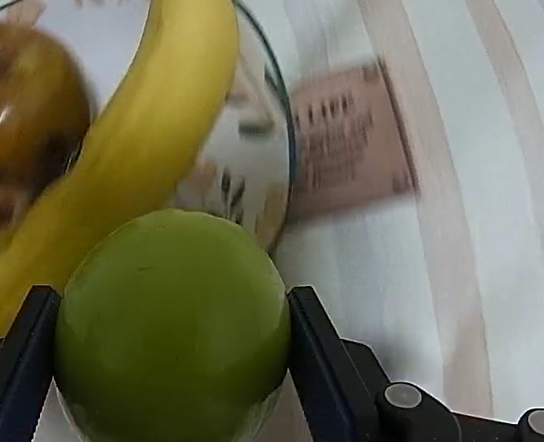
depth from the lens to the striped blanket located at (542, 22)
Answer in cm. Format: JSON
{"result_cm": 14.9}
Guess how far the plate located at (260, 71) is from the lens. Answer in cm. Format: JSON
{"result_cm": 16.6}
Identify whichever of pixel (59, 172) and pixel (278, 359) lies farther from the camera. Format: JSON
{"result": "pixel (59, 172)"}
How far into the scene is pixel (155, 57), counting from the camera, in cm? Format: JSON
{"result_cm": 14.6}
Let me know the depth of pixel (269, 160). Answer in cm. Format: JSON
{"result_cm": 16.8}
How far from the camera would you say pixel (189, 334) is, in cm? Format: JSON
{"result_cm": 9.1}
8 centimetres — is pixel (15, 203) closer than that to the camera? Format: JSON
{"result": false}
